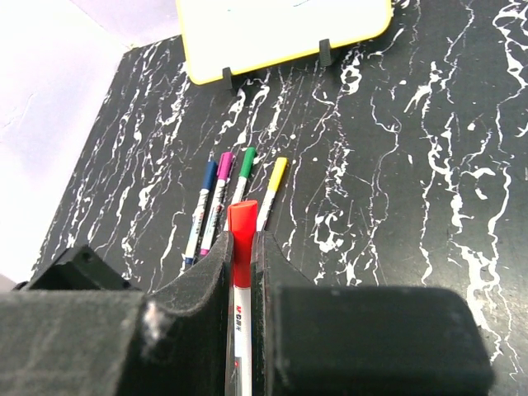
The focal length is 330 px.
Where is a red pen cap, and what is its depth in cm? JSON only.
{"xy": [242, 212], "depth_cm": 14.1}
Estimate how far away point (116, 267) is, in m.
0.482
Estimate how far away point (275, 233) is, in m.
0.365
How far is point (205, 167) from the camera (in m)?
0.463
